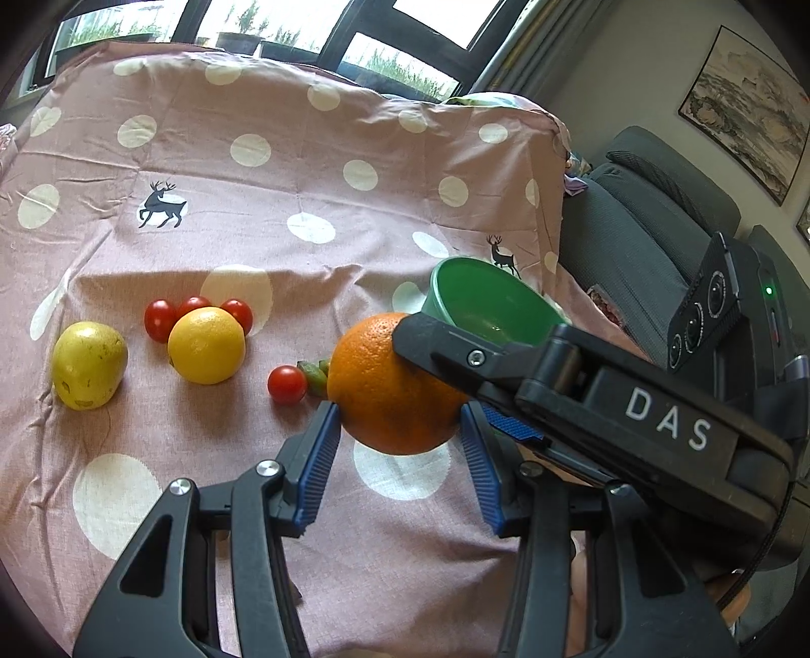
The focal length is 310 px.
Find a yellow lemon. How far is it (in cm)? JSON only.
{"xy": [206, 341], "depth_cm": 15.9}
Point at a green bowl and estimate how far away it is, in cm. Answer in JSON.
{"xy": [474, 295], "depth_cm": 34.5}
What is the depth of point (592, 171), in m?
0.830
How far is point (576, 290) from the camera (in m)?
0.626
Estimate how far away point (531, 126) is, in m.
0.557
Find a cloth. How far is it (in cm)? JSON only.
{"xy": [316, 199], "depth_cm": 40.8}
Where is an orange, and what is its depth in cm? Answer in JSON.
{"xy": [398, 410], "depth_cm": 10.7}
